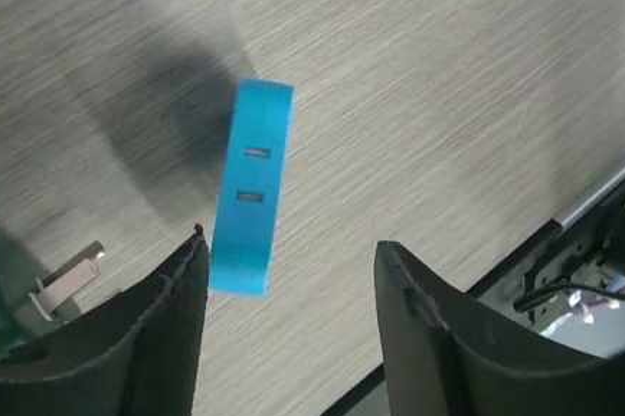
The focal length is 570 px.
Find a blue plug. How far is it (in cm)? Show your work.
Location: (252, 186)
Edges: (235, 293), (266, 81)
Size in the image = √((266 - 235)² + (293 - 81)²) = 214 px
Actual size ≈ 6.2 cm
Distance = focal length · actual size / size in the image = 570 · 6.2 / 214 = 16.5 cm
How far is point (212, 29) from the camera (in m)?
0.19
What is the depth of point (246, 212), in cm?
15.7
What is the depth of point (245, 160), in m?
0.16
